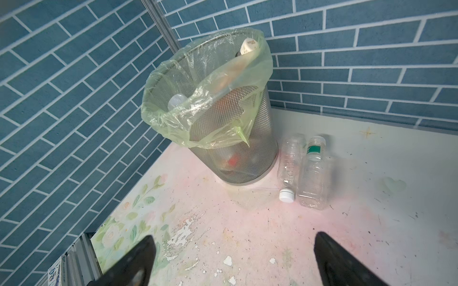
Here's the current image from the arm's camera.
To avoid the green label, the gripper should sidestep left.
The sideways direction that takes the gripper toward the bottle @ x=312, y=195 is right.
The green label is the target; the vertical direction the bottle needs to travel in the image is up.
